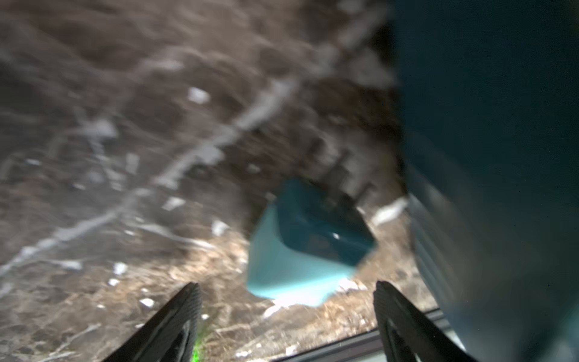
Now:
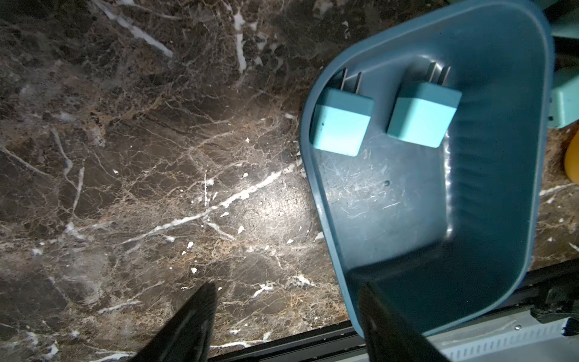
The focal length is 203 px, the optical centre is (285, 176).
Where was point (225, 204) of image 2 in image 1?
[167, 182]
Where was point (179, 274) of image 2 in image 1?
[123, 312]
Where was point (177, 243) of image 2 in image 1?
[88, 270]
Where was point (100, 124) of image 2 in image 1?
out of view
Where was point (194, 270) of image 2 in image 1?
[146, 302]
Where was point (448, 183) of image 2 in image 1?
out of view
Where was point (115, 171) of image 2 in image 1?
out of view
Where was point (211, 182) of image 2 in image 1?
[104, 128]
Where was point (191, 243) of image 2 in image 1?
[120, 266]
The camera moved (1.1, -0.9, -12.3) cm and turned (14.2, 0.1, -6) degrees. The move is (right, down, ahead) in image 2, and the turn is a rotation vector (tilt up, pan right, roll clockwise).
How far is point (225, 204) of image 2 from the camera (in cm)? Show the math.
Match in image 1: (167, 182)
Lens distortion: small
With the camera's turn undone = (167, 182) rotated by (-14.2, -0.1, 6) degrees = (160, 221)
Shift in x = 160 − 225 = -65 px
Pixels from centre = 160 − 285 = -125 px
Depth = (focal length × move right − pixels from centre × move ahead) ÷ shift = (203 × 1.1 − (-125) × (-12.3)) ÷ (-65) = (223.3 − 1537.5) ÷ (-65) = -1314.2 ÷ (-65) = 20.2 cm
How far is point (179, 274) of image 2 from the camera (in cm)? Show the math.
Match in image 1: (123, 312)
Lens distortion: small, but non-square pixels can throw off triangulation
Depth by eye ≈ 22.0 cm
